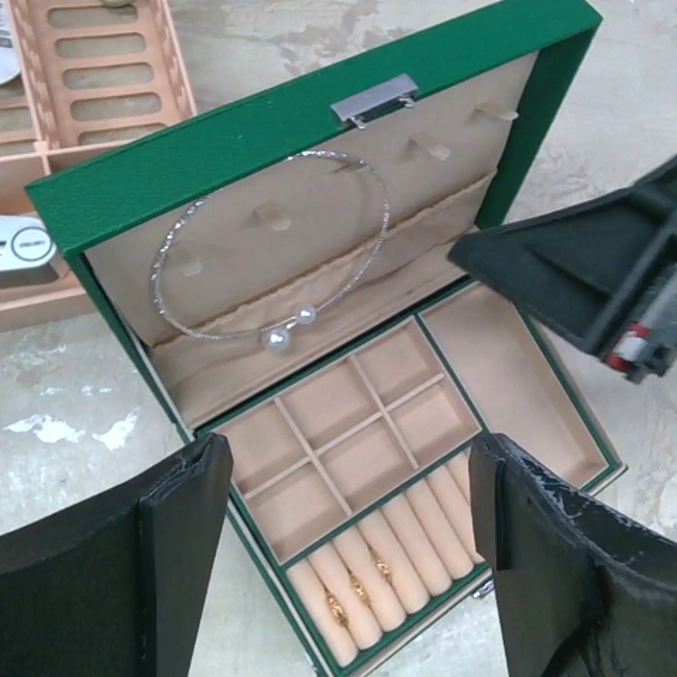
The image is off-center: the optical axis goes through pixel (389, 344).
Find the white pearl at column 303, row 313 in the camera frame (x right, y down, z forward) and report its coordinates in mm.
(-47, -17, 331)
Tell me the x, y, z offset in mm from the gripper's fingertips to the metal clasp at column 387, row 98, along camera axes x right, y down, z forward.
(7, -110, 60)
